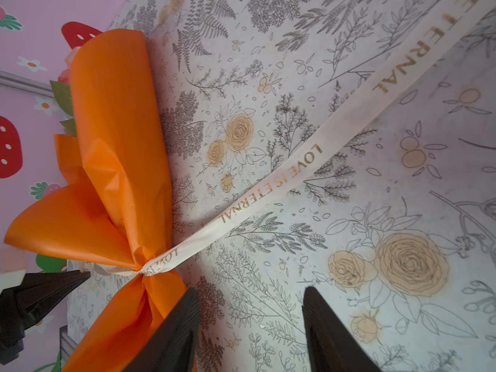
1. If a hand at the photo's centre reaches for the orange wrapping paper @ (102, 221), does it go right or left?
left
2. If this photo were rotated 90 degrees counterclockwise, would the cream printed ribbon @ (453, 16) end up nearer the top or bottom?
top
